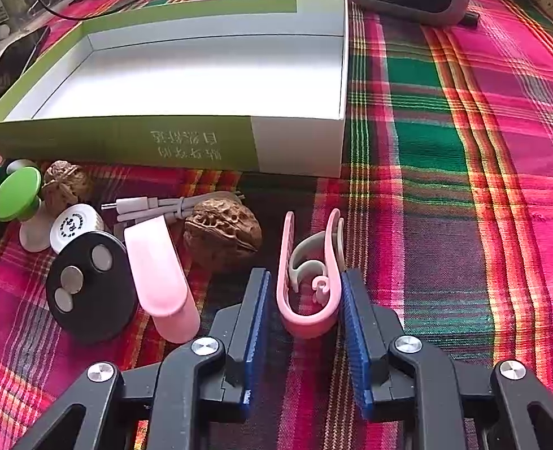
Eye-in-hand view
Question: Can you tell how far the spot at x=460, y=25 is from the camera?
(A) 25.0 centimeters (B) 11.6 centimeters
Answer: A

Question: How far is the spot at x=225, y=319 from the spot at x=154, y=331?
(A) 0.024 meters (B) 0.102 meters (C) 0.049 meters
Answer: C

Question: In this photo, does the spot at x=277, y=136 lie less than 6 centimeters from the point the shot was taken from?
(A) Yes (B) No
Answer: B

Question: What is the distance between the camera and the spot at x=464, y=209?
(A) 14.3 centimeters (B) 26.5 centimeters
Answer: A

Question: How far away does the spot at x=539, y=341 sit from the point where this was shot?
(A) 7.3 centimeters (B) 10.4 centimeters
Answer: B

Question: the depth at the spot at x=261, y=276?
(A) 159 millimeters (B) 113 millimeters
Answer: B

